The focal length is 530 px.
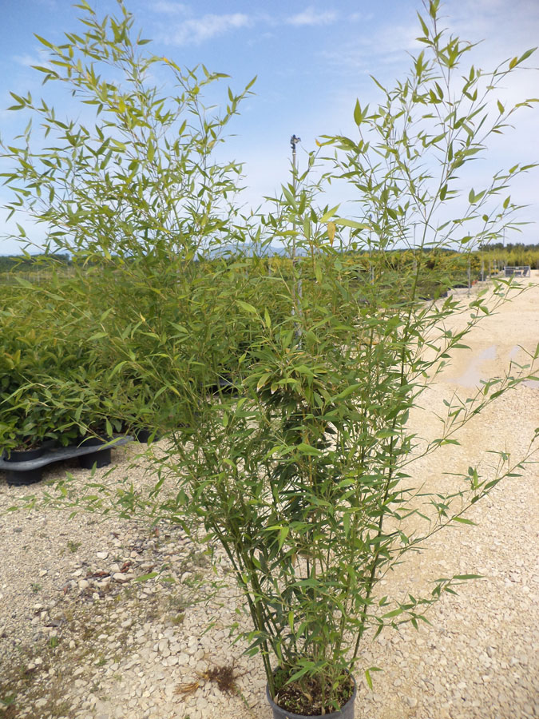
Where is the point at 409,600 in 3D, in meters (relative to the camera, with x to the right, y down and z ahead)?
(0.76, 1.31, 2.88)

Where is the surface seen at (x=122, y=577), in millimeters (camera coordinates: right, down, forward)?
(-845, 1252, 3047)

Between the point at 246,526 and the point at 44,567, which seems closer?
the point at 246,526

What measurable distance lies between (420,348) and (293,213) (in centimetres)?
58

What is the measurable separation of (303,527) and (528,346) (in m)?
7.80

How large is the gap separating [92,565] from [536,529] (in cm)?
284

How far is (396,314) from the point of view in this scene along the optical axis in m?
1.47

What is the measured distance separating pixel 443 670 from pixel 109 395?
6.24ft

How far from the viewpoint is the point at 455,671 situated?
2365mm

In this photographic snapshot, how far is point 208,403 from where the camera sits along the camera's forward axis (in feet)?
5.68

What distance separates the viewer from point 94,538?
11.3 feet

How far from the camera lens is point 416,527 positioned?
11.5 ft

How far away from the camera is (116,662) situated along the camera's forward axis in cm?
243

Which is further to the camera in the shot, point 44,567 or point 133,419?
point 44,567

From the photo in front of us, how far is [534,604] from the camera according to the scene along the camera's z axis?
2771 millimetres

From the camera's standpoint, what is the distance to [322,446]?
1.68 meters

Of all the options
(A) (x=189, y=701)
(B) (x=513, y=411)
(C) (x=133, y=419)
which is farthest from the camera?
(B) (x=513, y=411)

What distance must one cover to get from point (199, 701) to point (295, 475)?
1.23 metres

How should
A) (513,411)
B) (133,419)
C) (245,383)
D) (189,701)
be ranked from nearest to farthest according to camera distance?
(245,383), (133,419), (189,701), (513,411)

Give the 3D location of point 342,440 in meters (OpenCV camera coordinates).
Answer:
(0.21, 0.23, 1.53)

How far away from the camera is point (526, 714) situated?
2.16m

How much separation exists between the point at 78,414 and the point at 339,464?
2.88 ft

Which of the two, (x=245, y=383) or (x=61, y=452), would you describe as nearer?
(x=245, y=383)
